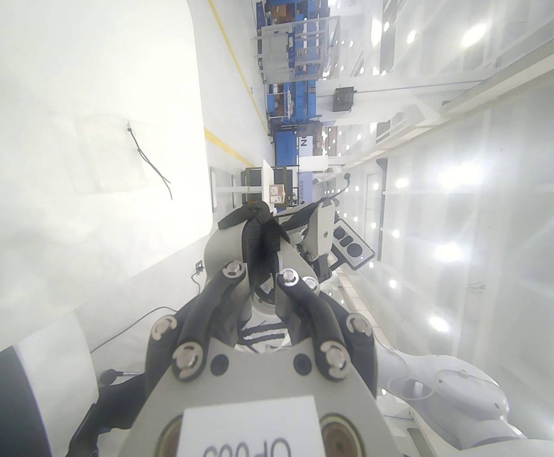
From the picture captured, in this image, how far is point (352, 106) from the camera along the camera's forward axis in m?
4.615

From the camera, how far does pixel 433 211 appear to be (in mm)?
4272

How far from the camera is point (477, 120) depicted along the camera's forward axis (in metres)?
3.651

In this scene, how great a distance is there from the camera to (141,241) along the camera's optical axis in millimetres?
331

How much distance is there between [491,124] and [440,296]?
10.997 ft

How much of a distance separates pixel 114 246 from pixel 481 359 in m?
5.558

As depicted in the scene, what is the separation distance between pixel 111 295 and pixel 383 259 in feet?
20.190

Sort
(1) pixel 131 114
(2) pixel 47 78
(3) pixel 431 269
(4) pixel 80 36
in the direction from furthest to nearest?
(3) pixel 431 269
(1) pixel 131 114
(4) pixel 80 36
(2) pixel 47 78

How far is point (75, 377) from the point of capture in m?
0.495

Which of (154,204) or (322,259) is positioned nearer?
(322,259)

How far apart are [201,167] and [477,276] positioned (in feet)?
16.729

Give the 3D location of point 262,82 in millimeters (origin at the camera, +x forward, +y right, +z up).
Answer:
(4546, -101, 3413)

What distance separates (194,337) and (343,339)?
54 mm

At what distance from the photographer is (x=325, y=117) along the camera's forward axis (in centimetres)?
495.6

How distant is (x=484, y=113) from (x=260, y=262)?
5.695 metres

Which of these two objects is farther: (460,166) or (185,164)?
(460,166)

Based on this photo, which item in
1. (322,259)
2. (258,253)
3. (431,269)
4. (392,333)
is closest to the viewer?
(258,253)

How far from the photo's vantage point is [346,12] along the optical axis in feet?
14.848

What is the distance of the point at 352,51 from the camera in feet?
15.932

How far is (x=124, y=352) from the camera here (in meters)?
1.084

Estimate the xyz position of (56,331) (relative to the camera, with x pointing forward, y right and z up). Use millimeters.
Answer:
(452, -492, -244)

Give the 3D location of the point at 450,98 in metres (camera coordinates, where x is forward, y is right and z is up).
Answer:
(4.094, 3.910, 2.716)

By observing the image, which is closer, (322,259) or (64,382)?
(322,259)
